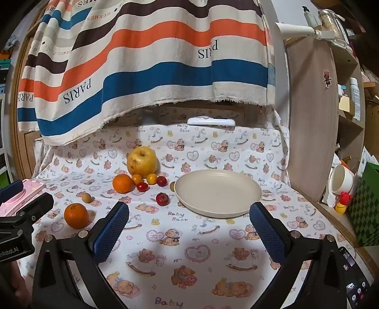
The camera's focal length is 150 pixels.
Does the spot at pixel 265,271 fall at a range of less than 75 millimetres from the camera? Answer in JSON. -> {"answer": false}
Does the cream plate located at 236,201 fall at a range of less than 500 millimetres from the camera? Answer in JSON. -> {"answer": true}
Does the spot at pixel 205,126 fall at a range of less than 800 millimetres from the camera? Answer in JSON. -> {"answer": true}
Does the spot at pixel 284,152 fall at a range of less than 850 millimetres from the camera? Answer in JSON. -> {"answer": true}
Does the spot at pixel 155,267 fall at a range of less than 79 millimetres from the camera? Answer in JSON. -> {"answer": false}
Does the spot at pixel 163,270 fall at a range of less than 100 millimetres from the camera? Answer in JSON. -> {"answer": false}
